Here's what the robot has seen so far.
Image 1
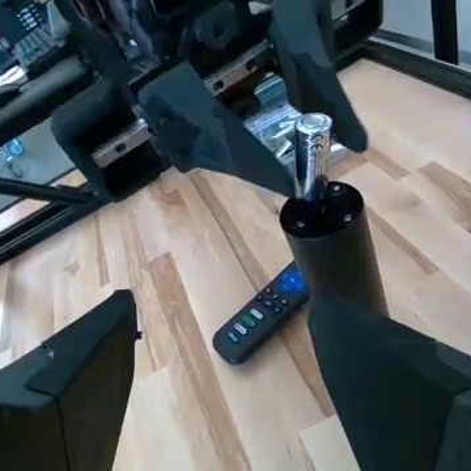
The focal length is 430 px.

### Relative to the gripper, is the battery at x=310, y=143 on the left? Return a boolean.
false

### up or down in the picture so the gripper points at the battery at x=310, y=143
up

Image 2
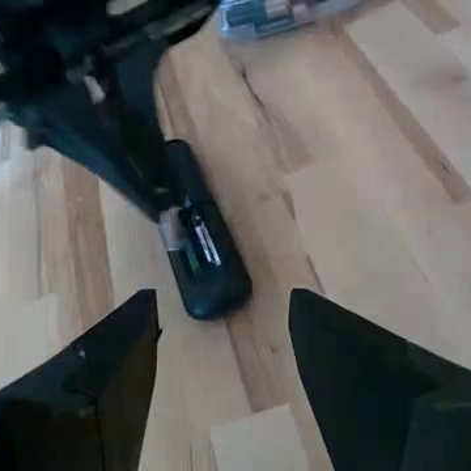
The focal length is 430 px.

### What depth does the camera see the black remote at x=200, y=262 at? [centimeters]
25.1

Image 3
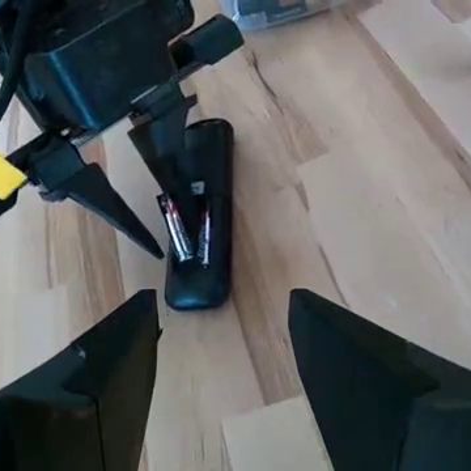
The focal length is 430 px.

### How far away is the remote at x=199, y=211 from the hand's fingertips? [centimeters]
15.9

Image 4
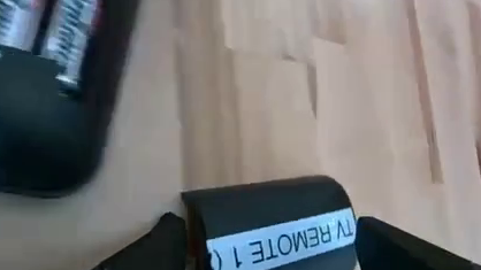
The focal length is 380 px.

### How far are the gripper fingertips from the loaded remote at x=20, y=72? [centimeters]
7.5

